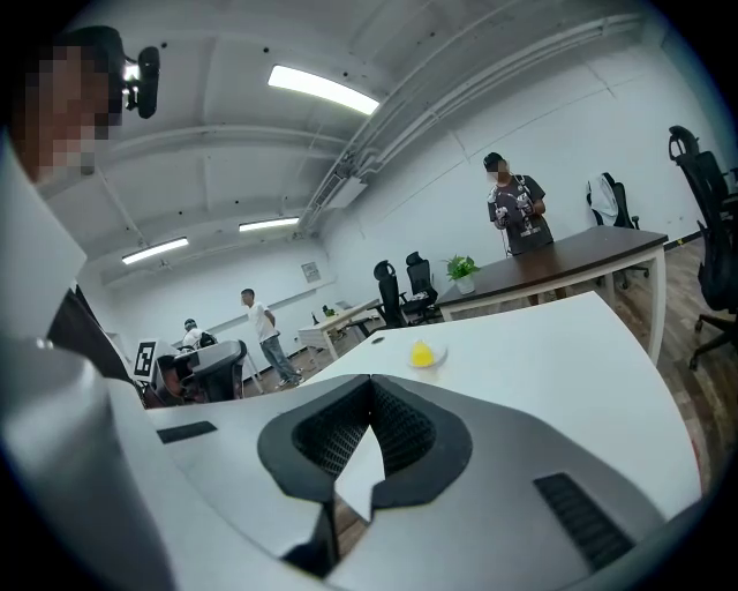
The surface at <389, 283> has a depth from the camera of 1.64m.
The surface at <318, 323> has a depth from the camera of 2.46m.
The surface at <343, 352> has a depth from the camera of 3.23m.
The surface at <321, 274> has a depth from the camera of 5.24m.
